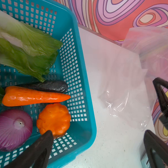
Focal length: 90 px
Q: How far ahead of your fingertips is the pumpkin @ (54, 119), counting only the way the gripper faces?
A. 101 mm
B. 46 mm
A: A
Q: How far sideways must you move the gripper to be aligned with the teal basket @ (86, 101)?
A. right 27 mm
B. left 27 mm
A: B
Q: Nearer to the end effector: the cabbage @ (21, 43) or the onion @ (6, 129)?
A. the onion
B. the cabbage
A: A
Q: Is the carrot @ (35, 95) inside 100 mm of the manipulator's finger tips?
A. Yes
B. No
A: B
